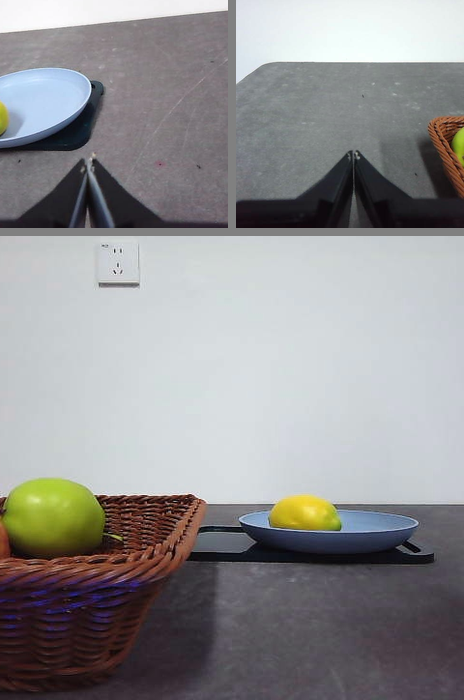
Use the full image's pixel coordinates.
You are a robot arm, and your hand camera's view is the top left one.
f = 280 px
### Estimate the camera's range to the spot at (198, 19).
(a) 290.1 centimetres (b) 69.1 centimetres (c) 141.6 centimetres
(b) 69.1 centimetres

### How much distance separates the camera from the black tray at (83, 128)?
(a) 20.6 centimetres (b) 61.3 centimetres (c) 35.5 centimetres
(c) 35.5 centimetres

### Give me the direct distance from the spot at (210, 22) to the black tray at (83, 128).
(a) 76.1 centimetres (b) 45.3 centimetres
(b) 45.3 centimetres

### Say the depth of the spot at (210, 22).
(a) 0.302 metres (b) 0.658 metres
(b) 0.658 metres

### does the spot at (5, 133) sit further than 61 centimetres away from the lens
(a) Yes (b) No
(b) No

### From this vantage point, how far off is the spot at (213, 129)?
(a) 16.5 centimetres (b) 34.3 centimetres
(b) 34.3 centimetres

